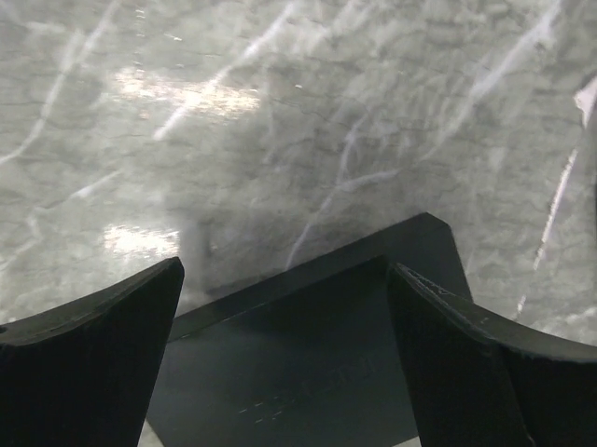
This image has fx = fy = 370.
Work out how far the surface at (147, 110) is from the camera's viewpoint. Report lengths in cm. Number only.
15.5
How far away does the surface at (255, 156) sit from the point where this was shot, in cm? Number only.
16.3
What's the straight distance from the surface at (414, 156) over to the surface at (255, 156), in cm? Number only.
7.3
For the surface at (73, 390) and the surface at (323, 252), which is farther from the camera?
surface at (323, 252)
Give me the range from the camera to the surface at (414, 156). Report lengths in cm. Number only.
16.8
What's the camera depth reading for the surface at (361, 257), in cm? Number only.
15.7
Work out how far the surface at (559, 47) is from the camera's viewpoint. Report lengths in cm. Number only.
16.0
